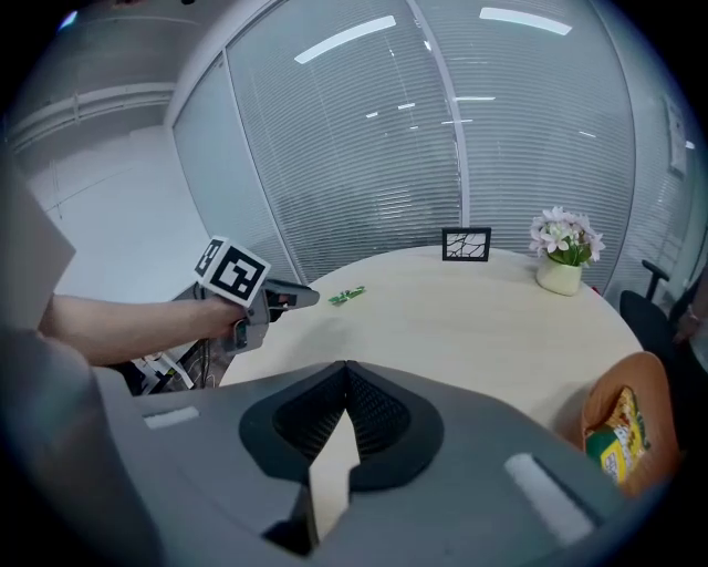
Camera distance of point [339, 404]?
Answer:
94 millimeters
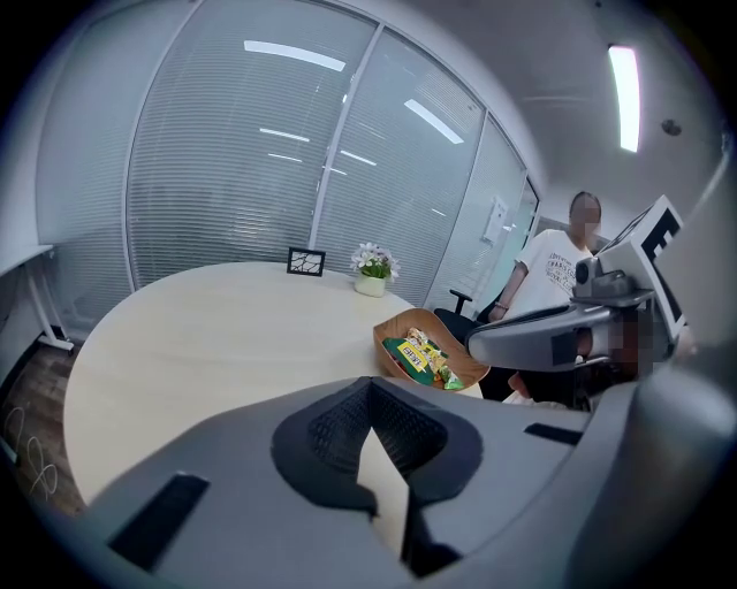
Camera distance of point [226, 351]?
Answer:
268 millimeters
